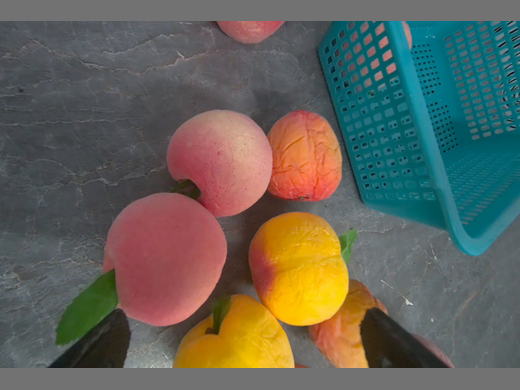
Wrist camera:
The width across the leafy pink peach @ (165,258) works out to 7 centimetres.
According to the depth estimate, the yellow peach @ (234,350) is 14 centimetres from the camera.
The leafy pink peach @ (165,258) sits 12 centimetres from the camera.
